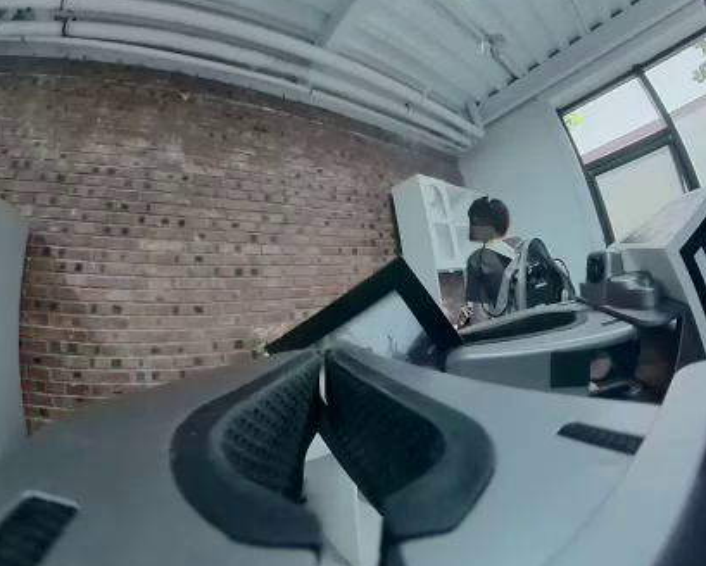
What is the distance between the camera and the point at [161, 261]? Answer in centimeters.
approximately 104.6 cm

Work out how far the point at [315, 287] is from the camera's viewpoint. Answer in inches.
approximately 60.7 in

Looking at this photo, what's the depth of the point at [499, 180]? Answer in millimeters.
approximately 2496 mm

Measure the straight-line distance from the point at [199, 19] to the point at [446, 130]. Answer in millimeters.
approximately 2249 mm

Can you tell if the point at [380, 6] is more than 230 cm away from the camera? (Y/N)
N

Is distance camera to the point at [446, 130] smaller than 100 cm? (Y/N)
N

